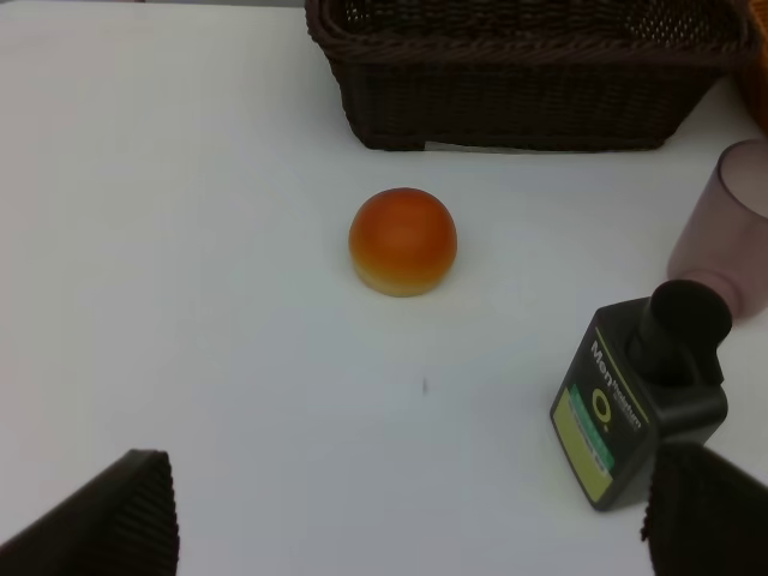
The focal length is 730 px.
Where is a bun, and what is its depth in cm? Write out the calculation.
Location: (405, 240)
Edges: (403, 187), (403, 297)
Span in the image = 297 - 187 = 110 px
Physical span ≈ 6.6 cm
Distance from the camera = focal length * physical span / span in the image = 730 * 6.6 / 110 = 43.8 cm
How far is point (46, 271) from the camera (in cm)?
45.0
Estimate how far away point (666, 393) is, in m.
0.30
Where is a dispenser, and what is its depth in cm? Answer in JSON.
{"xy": [636, 409], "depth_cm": 31.0}
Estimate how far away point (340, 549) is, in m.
0.36
